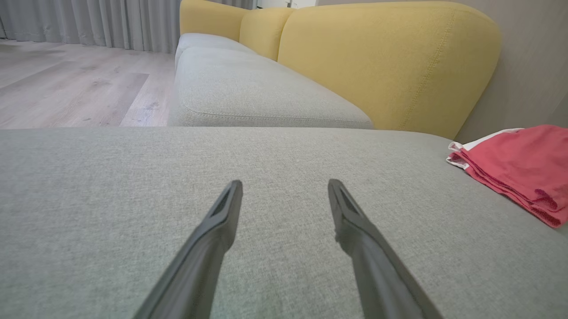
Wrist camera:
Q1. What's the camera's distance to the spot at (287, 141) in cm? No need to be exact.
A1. about 28 centimetres

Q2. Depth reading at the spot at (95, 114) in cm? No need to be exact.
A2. about 107 centimetres

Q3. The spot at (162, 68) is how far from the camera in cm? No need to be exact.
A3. about 211 centimetres

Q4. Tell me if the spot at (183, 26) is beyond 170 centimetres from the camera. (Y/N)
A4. Y

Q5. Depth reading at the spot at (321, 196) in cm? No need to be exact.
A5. about 19 centimetres

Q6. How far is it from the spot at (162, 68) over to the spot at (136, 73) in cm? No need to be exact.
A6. about 36 centimetres

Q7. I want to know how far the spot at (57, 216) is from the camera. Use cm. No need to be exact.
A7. about 13 centimetres

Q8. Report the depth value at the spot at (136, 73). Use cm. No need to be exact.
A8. about 180 centimetres

